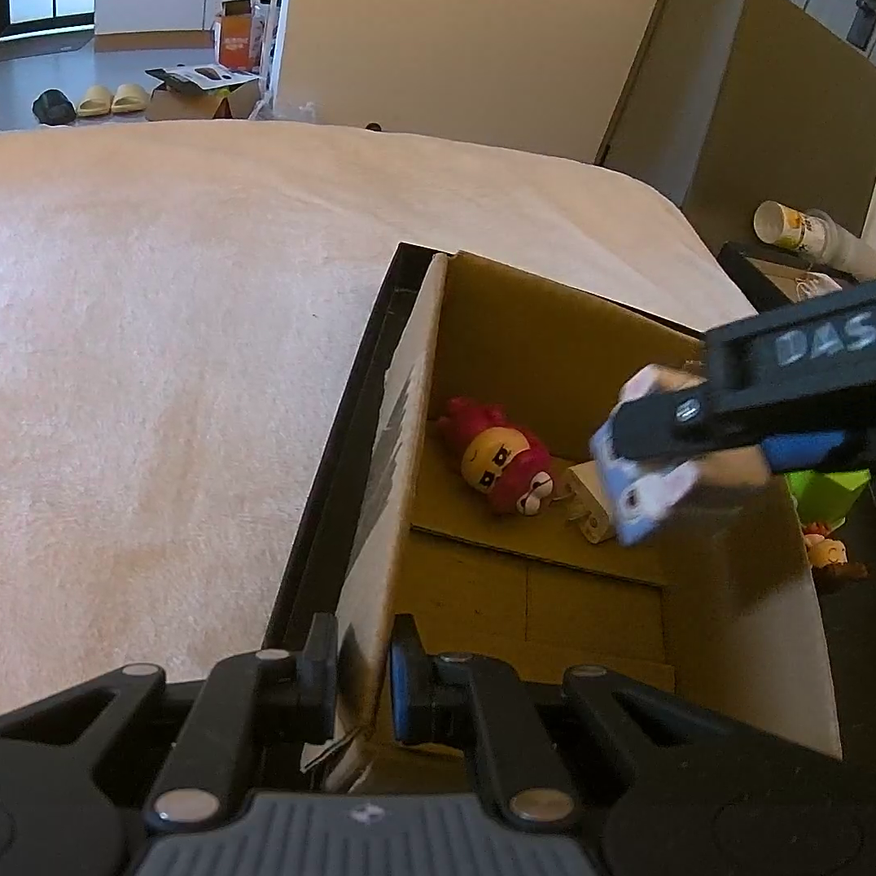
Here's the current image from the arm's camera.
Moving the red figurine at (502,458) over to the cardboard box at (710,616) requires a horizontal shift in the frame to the right.
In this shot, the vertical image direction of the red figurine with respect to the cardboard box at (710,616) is up.
